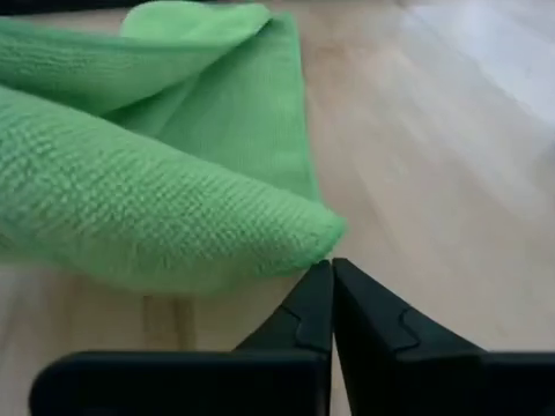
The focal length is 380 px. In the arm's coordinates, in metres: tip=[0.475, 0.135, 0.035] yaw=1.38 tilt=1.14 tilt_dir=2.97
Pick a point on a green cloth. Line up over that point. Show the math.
Green cloth: at (118, 165)
Where the gripper would land: (324, 343)
Offset right in the image ≈ -0.057 m
Offset up in the image ≈ 0.014 m
Image right, in the arm's axes = (cos(yaw), sin(yaw)) = (cos(1.38), sin(1.38)) = (0.190, 0.982)
Image up, in the arm's axes = (-sin(yaw), cos(yaw)) = (-0.982, 0.190)
Move = offset right × image right + offset up × image up = -0.057 × (0.190, 0.982) + 0.014 × (-0.982, 0.190) = (-0.025, -0.053) m
Target = tip + move = (0.475, 0.135) + (-0.025, -0.053) = (0.450, 0.082) m
Distance to move = √((-0.025)² + (-0.053)²) = 0.059 m
Lined up already (within 0.02 m)? 0.059 ≥ 0.02, so no
